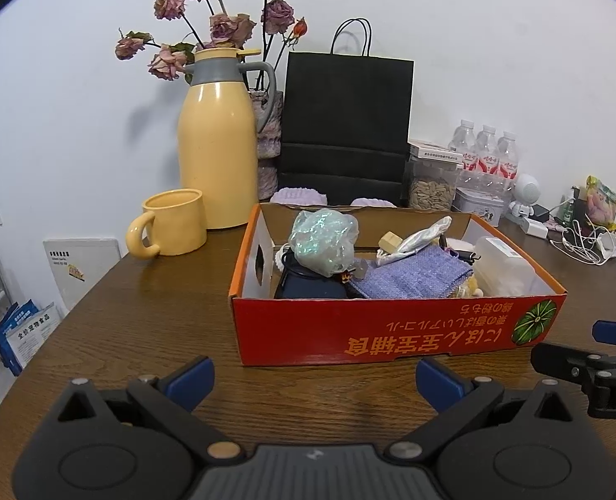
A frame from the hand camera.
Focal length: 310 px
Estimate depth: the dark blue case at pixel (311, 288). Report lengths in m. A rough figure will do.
roughly 0.29 m

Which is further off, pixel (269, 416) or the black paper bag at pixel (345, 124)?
the black paper bag at pixel (345, 124)

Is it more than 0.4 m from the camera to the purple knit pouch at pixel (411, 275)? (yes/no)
no

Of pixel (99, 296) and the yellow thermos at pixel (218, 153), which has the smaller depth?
pixel (99, 296)

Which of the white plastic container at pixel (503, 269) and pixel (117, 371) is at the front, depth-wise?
pixel (117, 371)

